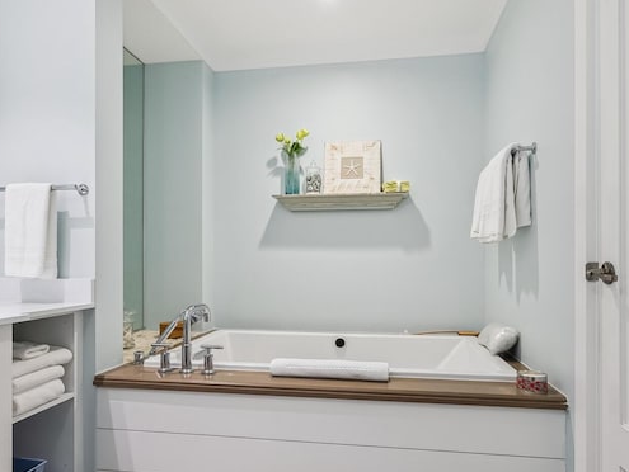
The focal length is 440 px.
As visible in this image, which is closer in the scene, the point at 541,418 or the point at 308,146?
the point at 541,418

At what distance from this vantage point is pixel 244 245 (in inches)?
122

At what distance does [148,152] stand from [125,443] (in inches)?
75.7

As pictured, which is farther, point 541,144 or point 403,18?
point 403,18

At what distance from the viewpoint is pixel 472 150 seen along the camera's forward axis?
114 inches

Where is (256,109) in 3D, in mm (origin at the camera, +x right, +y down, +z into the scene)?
(-408, -878, 3141)

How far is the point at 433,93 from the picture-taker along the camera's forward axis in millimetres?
2945

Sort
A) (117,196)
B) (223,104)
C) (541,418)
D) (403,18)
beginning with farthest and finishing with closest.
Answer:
(223,104)
(403,18)
(117,196)
(541,418)

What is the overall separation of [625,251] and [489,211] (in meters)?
0.82

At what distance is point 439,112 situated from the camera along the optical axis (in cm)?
294

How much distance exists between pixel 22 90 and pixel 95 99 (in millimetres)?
380

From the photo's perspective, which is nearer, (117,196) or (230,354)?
(117,196)

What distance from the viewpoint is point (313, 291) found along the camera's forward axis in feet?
9.82

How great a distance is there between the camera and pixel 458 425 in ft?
5.32

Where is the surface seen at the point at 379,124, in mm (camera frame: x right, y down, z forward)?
(433, -736, 2986)

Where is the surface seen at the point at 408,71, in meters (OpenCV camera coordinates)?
(0.62, -1.08, 2.97)

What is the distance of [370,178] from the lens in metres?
2.90

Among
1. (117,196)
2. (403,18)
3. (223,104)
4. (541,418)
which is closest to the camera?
(541,418)

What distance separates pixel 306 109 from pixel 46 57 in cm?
156

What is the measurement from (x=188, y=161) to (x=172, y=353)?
4.56 feet

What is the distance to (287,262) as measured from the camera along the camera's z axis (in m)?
3.04

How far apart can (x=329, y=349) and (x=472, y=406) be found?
123 cm

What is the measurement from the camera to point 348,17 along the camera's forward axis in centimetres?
261
